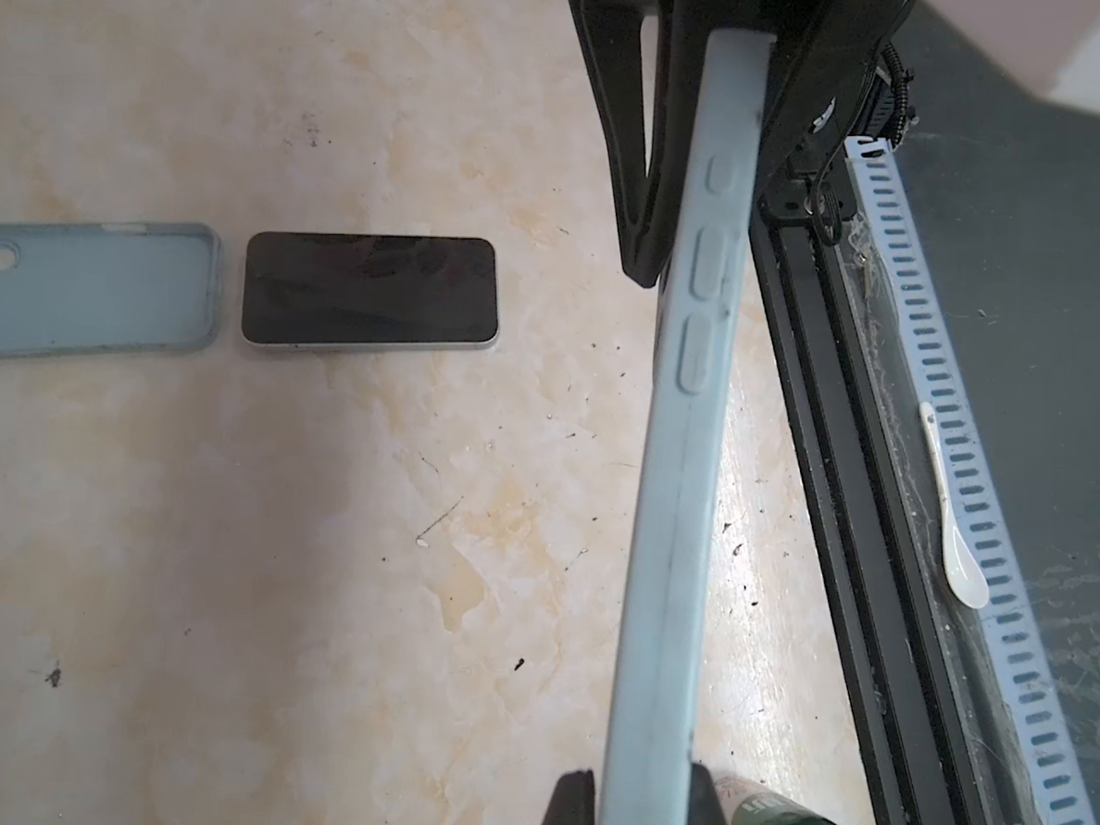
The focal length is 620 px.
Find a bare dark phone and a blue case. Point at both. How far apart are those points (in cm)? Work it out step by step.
Bare dark phone: at (335, 289), depth ≈ 37.6 cm
Blue case: at (88, 285), depth ≈ 36.0 cm
Gap in the image plane ≈ 13.7 cm
Depth gap = 37.6 - 36.0 = 1.6 cm
Total distance = sqrt(gap in the image plane^2 + depth gap^2) = sqrt(13.7^2 + 1.6^2) = 13.8 cm
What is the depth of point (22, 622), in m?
0.309
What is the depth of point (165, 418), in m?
0.347
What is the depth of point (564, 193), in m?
0.429
